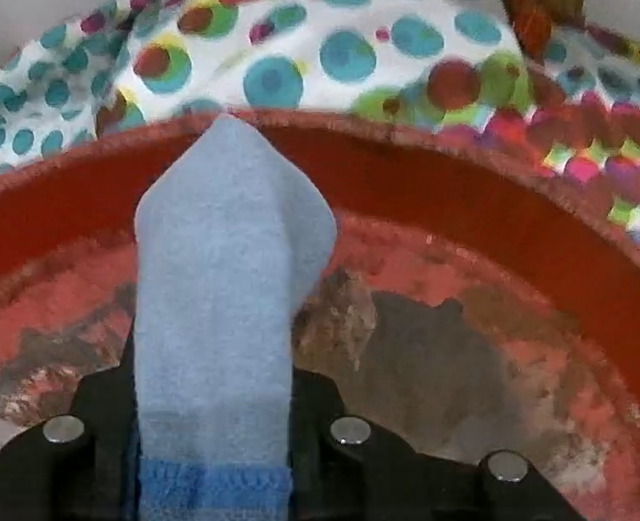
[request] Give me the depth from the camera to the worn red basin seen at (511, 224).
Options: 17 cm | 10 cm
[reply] 17 cm
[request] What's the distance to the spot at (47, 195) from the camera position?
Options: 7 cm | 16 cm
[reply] 16 cm
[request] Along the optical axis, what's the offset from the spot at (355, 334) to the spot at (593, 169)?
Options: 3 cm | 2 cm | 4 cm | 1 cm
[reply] 4 cm
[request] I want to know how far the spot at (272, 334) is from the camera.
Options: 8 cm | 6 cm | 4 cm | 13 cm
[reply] 8 cm
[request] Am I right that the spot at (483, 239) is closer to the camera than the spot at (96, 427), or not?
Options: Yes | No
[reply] No
